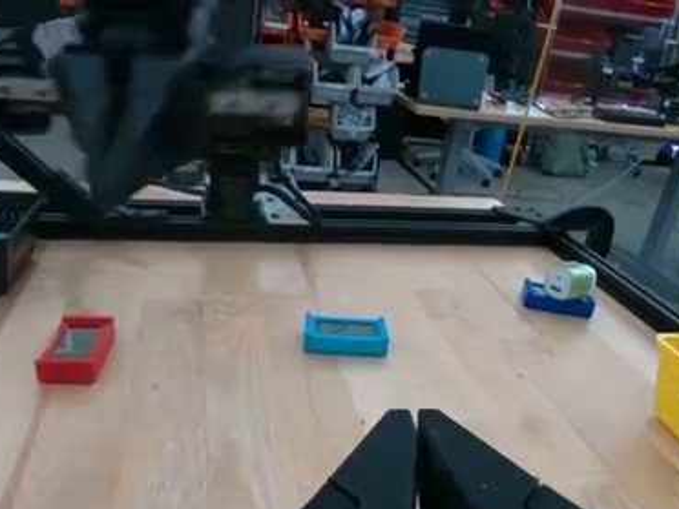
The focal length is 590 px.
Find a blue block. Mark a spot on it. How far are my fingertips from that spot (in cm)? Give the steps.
Where the fingertips would meet: pixel (413, 430), depth ≈ 10.9 cm
Blue block: pixel (338, 336), depth ≈ 43.8 cm
Ahead = object depth - fingertip depth = 43.8 - 10.9 = 32.9 cm
Right of the fingertips ≈ -2.3 cm
Down from the fingertips ≈ -1.3 cm
Distance = √(ahead² + right² + down²) = √(32.9² + (-2.3)² + (-1.3)²) = 33.0 cm
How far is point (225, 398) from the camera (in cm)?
38.2
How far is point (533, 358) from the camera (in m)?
0.47
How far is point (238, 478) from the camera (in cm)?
32.1
